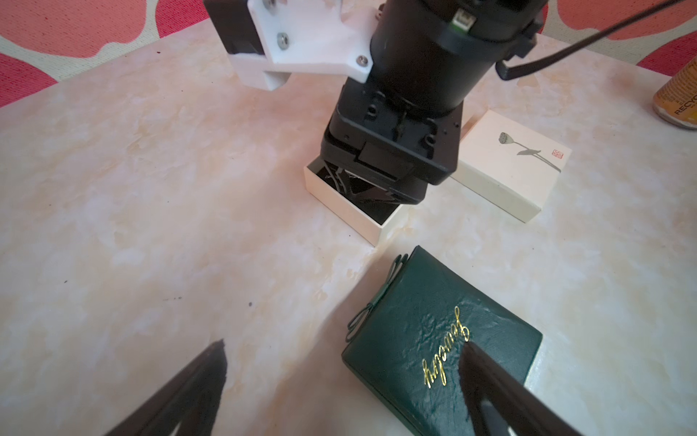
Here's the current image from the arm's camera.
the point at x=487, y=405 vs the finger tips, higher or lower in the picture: Lower.
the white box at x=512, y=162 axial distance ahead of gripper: 0.158 meters.
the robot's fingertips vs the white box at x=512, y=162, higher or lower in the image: Lower.
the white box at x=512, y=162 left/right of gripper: Right.
